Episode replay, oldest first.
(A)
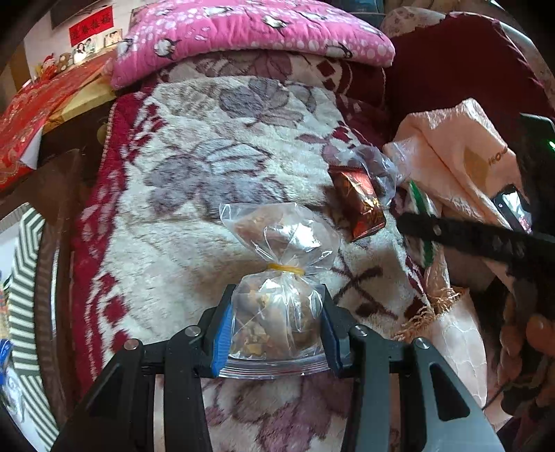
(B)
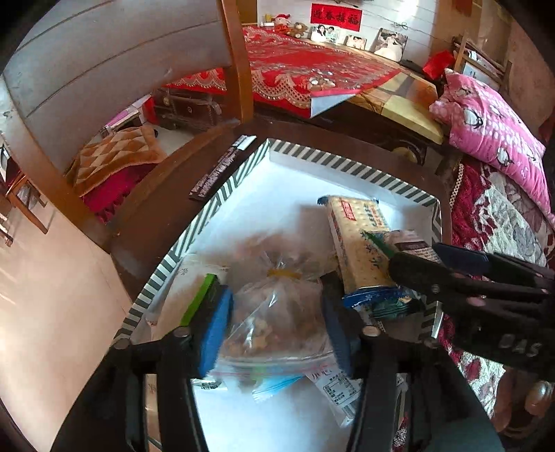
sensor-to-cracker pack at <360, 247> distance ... 16 centimetres
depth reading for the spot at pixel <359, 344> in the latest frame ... 7 centimetres
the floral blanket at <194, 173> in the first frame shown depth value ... 19 centimetres
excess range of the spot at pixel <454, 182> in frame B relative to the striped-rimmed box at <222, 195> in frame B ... 9 centimetres
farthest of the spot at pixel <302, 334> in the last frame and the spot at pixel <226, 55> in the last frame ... The spot at pixel <226, 55> in the last frame
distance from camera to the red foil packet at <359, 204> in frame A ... 18 centimetres
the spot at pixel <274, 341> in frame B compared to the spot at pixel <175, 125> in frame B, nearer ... The spot at pixel <274, 341> in frame B
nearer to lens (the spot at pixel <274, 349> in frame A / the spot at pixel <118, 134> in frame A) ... The spot at pixel <274, 349> in frame A
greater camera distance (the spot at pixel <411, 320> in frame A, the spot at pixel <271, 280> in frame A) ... The spot at pixel <411, 320> in frame A
